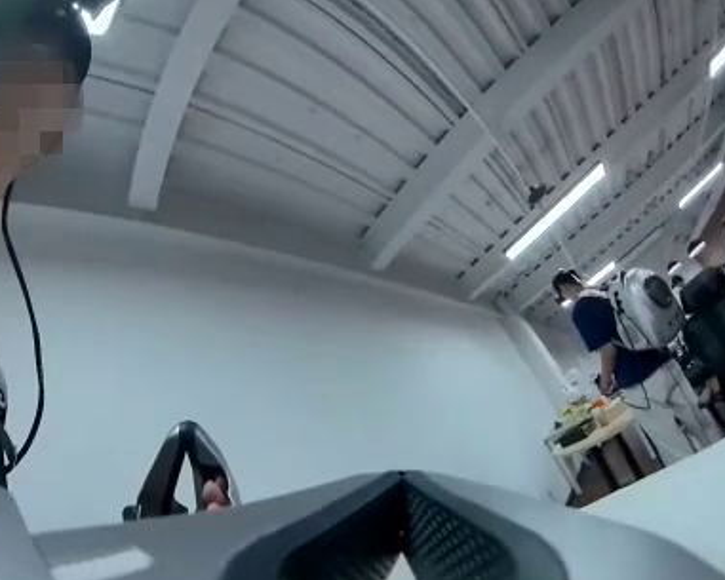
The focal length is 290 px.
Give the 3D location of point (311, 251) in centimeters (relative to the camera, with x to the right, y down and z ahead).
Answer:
(-36.4, -27.1, 205.7)

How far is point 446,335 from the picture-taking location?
271.9 centimetres

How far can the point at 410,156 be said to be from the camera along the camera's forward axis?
207.7cm

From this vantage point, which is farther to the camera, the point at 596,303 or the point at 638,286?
the point at 596,303

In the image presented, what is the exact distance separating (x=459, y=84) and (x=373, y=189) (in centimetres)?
96.7

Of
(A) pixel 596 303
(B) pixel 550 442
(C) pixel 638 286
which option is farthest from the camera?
(B) pixel 550 442

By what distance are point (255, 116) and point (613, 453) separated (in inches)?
187.50

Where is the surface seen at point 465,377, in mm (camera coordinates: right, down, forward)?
(921, 781, 2390)

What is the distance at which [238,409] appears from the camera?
1122 mm

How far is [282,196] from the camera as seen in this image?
1.98 metres

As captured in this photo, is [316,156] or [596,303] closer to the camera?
[596,303]

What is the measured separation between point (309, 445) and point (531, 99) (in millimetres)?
2463

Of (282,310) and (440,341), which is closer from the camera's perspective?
(282,310)

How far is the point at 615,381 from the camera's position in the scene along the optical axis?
46.20 inches

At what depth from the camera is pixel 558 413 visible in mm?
3264

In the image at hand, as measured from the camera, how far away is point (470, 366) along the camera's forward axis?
261.9 cm

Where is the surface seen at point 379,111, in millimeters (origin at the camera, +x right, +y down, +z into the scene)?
(86, -1158, 1748)

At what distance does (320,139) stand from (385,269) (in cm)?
121.7

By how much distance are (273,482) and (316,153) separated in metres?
1.85

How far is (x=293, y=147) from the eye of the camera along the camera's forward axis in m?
1.75

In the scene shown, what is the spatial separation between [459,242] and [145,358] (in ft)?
9.60

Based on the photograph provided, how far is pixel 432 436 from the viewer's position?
1.64m

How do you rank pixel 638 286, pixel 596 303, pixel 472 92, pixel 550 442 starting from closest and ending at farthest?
pixel 638 286
pixel 596 303
pixel 472 92
pixel 550 442
